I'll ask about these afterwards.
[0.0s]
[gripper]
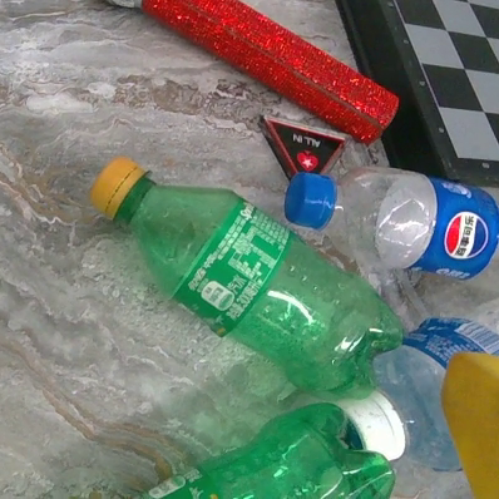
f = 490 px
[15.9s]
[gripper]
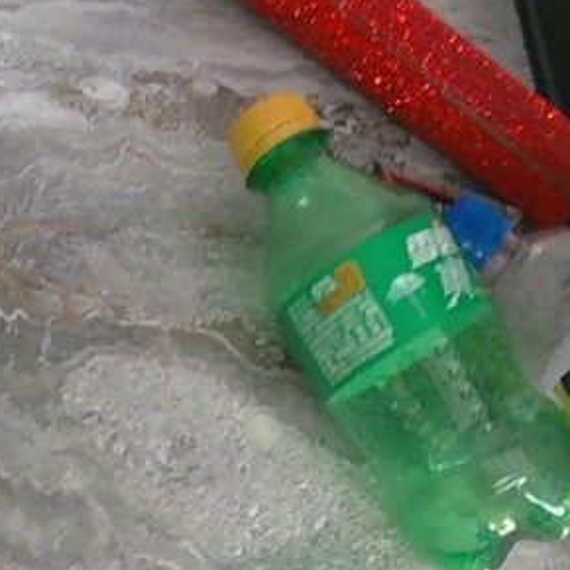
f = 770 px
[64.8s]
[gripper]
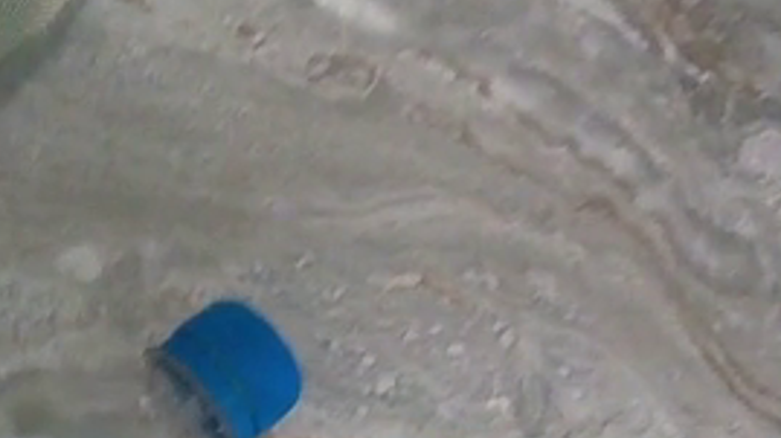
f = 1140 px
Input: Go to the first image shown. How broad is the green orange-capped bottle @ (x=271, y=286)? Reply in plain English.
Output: About 57 mm across.
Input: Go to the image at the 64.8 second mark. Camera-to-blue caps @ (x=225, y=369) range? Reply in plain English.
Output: 243 mm, roughly.
